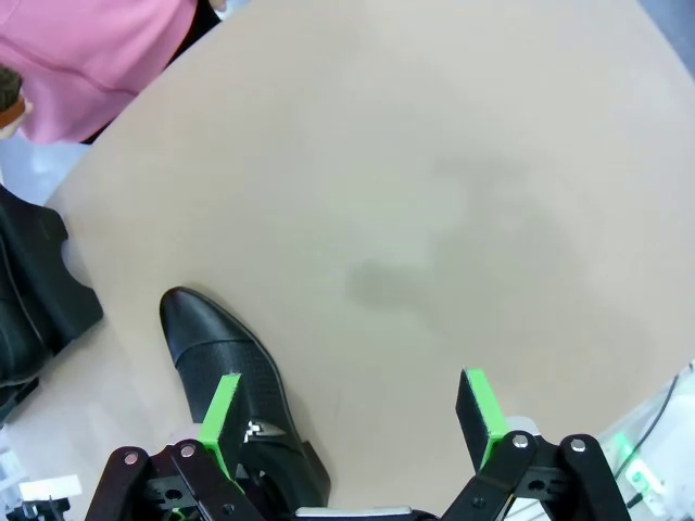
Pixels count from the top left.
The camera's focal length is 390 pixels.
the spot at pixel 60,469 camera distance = 48.1 centimeters
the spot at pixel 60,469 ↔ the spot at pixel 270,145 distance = 63.3 centimeters
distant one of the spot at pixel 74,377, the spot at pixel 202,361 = the spot at pixel 74,377
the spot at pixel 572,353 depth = 32.9 centimeters
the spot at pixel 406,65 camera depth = 33.7 centimeters
